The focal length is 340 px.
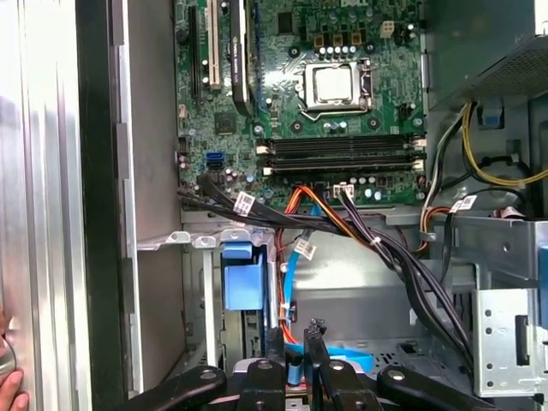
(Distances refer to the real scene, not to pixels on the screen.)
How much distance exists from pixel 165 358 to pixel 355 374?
21.9 cm

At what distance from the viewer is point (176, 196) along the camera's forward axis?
33.4cm

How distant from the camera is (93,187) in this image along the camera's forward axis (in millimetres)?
184

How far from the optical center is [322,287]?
0.35 metres

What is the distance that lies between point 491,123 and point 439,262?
162 millimetres

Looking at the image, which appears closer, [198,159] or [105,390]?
[105,390]

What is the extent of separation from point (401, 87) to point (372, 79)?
30 millimetres

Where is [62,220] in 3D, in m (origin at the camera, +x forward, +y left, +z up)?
(0.364, 0.229, -0.012)

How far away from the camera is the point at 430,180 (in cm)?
33.3

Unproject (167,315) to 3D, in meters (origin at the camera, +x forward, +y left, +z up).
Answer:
(0.294, 0.093, -0.093)

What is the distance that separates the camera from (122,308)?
188 mm

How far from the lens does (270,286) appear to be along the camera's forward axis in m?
0.21

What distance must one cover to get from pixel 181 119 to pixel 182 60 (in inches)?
2.37

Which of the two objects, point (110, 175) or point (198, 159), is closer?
point (110, 175)

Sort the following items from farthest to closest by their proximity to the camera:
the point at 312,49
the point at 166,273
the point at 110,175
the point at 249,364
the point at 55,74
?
the point at 55,74 > the point at 312,49 > the point at 166,273 > the point at 110,175 > the point at 249,364

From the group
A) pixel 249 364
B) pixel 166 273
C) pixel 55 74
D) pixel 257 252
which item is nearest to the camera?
pixel 249 364

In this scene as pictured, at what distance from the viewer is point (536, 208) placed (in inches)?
12.61

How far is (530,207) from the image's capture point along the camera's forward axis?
0.32 metres

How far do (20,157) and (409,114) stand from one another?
413 mm

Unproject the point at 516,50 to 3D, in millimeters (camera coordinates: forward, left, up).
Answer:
(209, -151, 99)

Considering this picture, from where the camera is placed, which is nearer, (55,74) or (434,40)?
(434,40)

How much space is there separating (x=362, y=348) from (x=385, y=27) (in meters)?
0.32

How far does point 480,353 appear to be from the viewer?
7.40 inches
